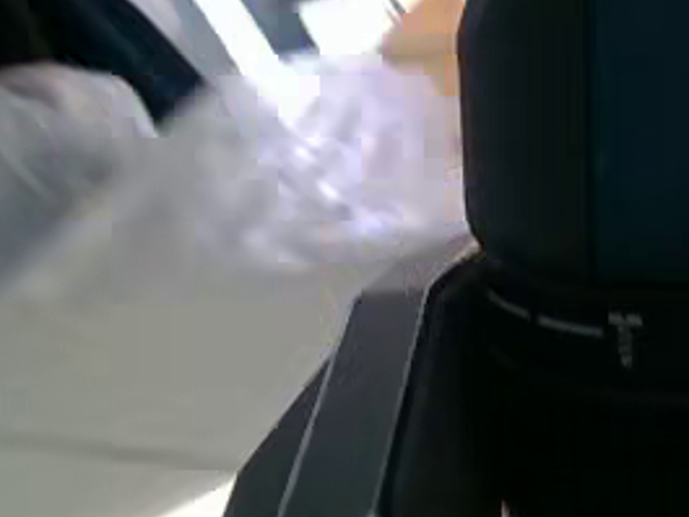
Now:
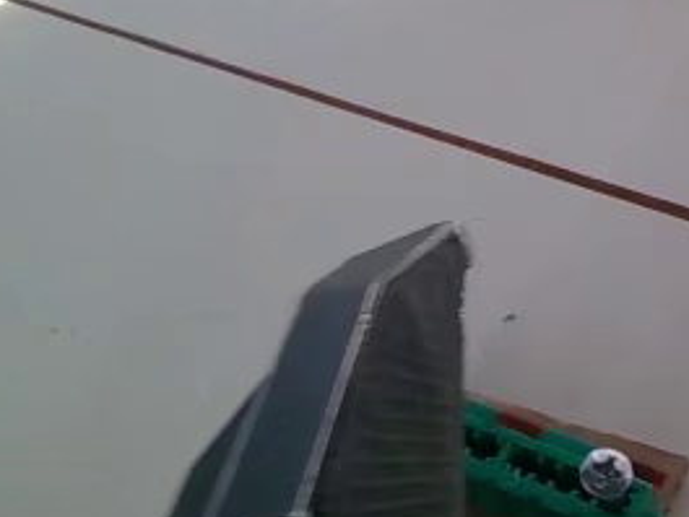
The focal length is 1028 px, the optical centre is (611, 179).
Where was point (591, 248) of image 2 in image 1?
out of view
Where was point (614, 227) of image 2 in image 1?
out of view
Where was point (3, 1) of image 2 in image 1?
hidden
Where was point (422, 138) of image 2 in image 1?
out of view
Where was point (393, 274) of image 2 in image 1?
on the gripper
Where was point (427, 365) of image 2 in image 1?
on the gripper
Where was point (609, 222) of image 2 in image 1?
out of view
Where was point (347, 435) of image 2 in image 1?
on the gripper
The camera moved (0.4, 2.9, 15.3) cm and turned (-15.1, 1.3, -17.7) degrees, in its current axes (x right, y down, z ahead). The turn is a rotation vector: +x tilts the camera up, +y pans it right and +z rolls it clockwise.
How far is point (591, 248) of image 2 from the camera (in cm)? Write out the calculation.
Match in image 1: out of view, so can't triangulate
Depth by eye ≈ 18.8 cm
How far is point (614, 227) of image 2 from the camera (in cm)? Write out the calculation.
Match in image 1: out of view, so can't triangulate
Depth by eye ≈ 19.1 cm
